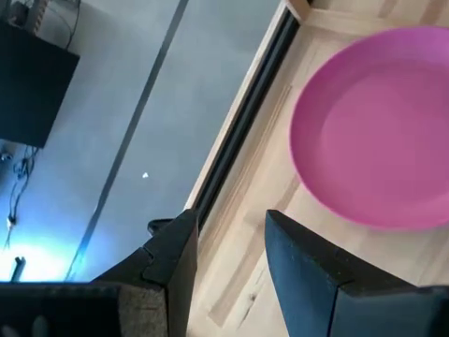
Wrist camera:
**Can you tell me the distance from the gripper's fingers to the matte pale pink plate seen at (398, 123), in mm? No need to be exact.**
approx 274 mm

